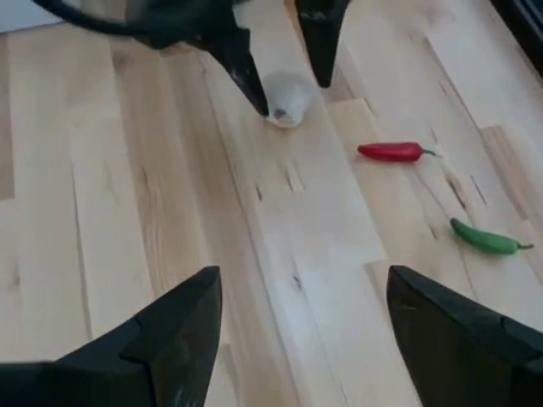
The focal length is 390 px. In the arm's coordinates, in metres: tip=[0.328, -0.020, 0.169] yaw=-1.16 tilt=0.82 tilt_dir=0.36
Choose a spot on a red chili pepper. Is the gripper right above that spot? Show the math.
Red chili pepper: pixel (391, 151)
Spot straight below the gripper: (270, 356)
Gap right in the picture ≈ 0.098 m
Gap up in the picture ≈ 0.160 m
Picture right, in the arm's axes = (cos(yaw), sin(yaw)) = (cos(-1.16), sin(-1.16)) = (0.399, -0.917)
Picture up, in the arm's axes = (-sin(yaw), cos(yaw)) = (0.917, 0.399)
Move = gap right · picture right + gap up · picture up = 0.098 · (0.399, -0.917) + 0.160 · (0.917, 0.399) = (0.186, -0.026) m
Target = tip + move = (0.328, -0.020) + (0.186, -0.026) = (0.514, -0.046) m
Distance to move = √(0.186² + (-0.026)²) = 0.188 m
Lined up (within 0.02 m)? 0.188 ≥ 0.02, so no
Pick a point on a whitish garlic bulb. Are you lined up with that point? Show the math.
Whitish garlic bulb: pixel (290, 89)
Spot straight below the gripper: (270, 356)
Gap right in the picture ≈ 0.013 m
Gap up in the picture ≈ 0.213 m
Picture right, in the arm's axes = (cos(yaw), sin(yaw)) = (cos(-1.16), sin(-1.16)) = (0.399, -0.917)
Picture up, in the arm's axes = (-sin(yaw), cos(yaw)) = (0.917, 0.399)
Move = gap right · picture right + gap up · picture up = 0.013 · (0.399, -0.917) + 0.213 · (0.917, 0.399) = (0.201, 0.073) m
Target = tip + move = (0.328, -0.020) + (0.201, 0.073) = (0.529, 0.053) m
Distance to move = √(0.201² + 0.073²) = 0.214 m
Lined up (within 0.02 m)? 0.214 ≥ 0.02, so no
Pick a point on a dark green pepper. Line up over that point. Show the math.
Dark green pepper: pixel (493, 244)
Spot straight below the gripper: (270, 356)
Gap right in the picture ≈ 0.169 m
Gap up in the picture ≈ 0.082 m
Picture right, in the arm's axes = (cos(yaw), sin(yaw)) = (cos(-1.16), sin(-1.16)) = (0.399, -0.917)
Picture up, in the arm's axes = (-sin(yaw), cos(yaw)) = (0.917, 0.399)
Move = gap right · picture right + gap up · picture up = 0.169 · (0.399, -0.917) + 0.082 · (0.917, 0.399) = (0.143, -0.122) m
Target = tip + move = (0.328, -0.020) + (0.143, -0.122) = (0.471, -0.142) m
Distance to move = √(0.143² + (-0.122)²) = 0.188 m
Lined up already (within 0.02 m)? 0.188 ≥ 0.02, so no
